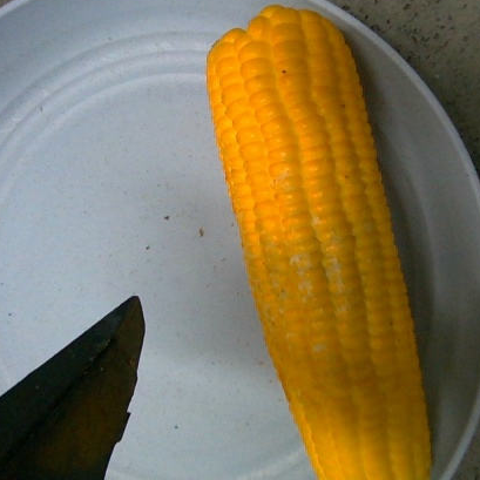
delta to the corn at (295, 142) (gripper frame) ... left by 0.7 cm, then up by 2.1 cm, then forward by 4.1 cm
